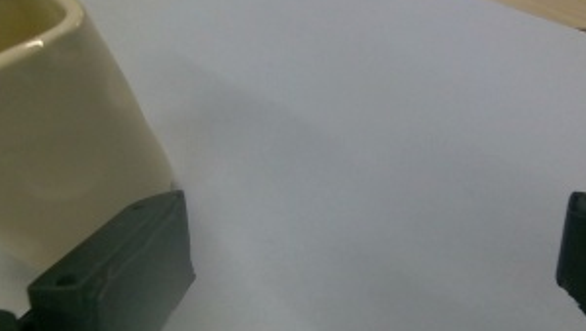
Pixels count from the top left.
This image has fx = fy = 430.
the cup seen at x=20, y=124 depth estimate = 6.3 in
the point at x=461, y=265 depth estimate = 7.5 in
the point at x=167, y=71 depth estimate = 12.7 in
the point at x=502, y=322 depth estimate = 6.7 in
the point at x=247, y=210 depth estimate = 9.0 in
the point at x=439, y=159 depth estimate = 9.1 in
